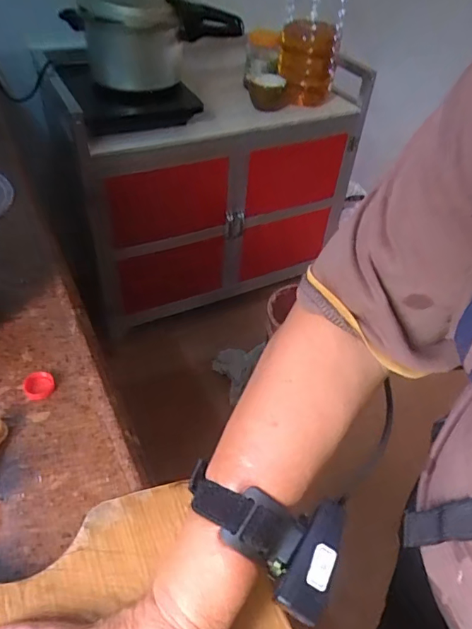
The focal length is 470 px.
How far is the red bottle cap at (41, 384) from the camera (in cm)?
47.2
